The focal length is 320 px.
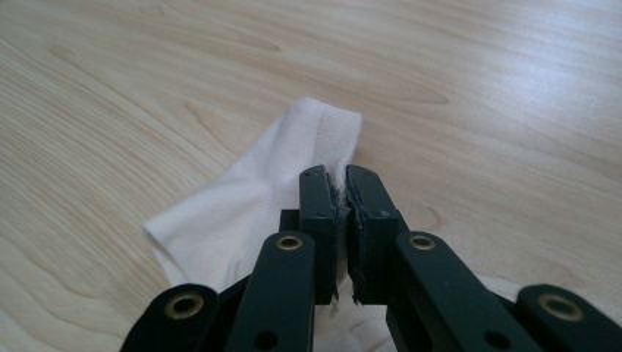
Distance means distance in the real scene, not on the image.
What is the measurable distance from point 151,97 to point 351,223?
14.8cm

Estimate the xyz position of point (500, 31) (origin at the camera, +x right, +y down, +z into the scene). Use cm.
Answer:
(10.8, -8.2, 17.9)

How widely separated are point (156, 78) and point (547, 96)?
20.9 centimetres

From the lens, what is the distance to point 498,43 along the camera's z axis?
6.88 inches

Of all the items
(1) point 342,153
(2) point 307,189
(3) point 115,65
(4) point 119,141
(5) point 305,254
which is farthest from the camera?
(3) point 115,65

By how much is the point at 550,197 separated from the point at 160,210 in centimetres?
16.6

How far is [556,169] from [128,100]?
215mm

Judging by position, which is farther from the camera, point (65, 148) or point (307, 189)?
point (65, 148)

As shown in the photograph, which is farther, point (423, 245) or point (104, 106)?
point (104, 106)

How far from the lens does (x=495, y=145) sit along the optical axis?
0.143m

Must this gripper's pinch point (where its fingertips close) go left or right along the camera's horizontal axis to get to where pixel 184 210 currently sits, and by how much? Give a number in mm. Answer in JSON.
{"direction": "left", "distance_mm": 54}

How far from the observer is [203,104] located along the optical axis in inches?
6.74

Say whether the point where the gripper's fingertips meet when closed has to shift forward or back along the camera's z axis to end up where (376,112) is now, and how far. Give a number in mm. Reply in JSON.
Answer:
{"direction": "forward", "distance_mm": 46}

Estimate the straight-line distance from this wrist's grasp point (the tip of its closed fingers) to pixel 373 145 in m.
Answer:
0.047

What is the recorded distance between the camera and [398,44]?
0.181 m

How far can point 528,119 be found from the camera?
14.9cm

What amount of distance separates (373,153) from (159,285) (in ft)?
0.339

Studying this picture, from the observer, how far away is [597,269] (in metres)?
0.115

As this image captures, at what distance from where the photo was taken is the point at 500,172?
0.137 meters

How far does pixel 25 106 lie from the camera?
0.600 ft

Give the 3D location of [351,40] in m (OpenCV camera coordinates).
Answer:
(0.024, -0.079, 0.186)

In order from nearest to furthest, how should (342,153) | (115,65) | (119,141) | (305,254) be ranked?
(305,254), (342,153), (119,141), (115,65)

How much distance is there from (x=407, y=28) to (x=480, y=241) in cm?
12.9

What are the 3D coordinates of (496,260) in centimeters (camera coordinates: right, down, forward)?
(7.0, 3.2, 11.9)

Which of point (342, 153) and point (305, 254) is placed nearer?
point (305, 254)

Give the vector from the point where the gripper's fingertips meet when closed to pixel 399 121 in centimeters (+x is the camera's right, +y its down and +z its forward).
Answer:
(3.4, -3.3, 4.2)

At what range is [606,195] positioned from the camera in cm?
12.8
